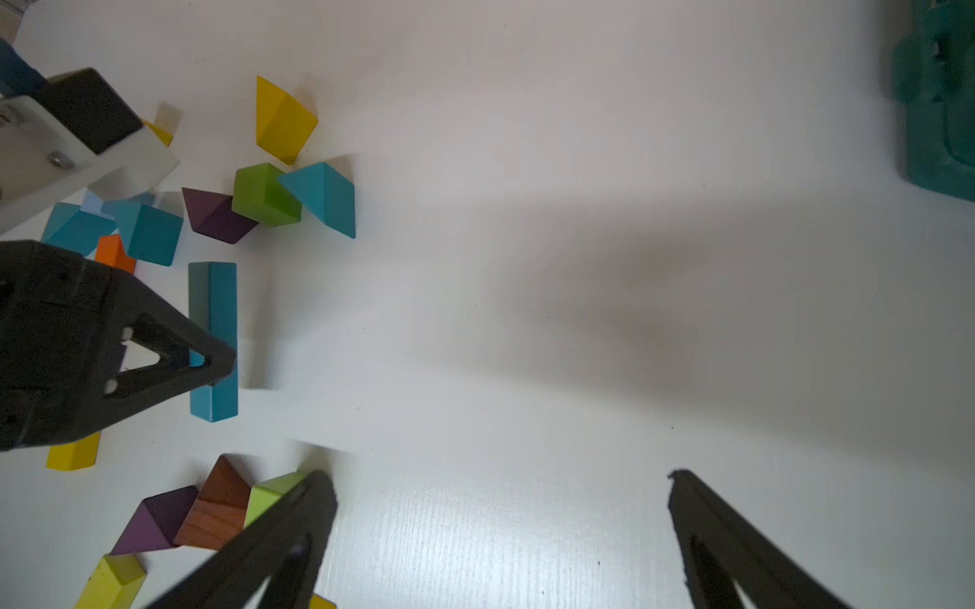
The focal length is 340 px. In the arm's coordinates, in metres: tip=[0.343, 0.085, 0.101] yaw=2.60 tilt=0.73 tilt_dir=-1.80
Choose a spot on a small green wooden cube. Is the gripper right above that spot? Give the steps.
Small green wooden cube: pixel (265, 201)
Going straight down, the gripper lands at: (538, 442)
Gap right in the image ≈ -0.176 m
Gap up in the image ≈ 0.138 m
Image right, in the arm's axes = (cos(yaw), sin(yaw)) = (cos(2.60), sin(2.60)) = (-0.857, 0.516)
Image up, in the arm's axes = (-sin(yaw), cos(yaw)) = (-0.516, -0.857)
Move = gap right × image right + gap up × image up = -0.176 × (-0.857, 0.516) + 0.138 × (-0.516, -0.857) = (0.080, -0.209) m
New position = tip + move = (0.343, 0.085) + (0.080, -0.209) = (0.423, -0.124) m
Length of the move = √(0.080² + (-0.209)²) = 0.224 m
Lined up (within 0.02 m)? 0.224 ≥ 0.02, so no
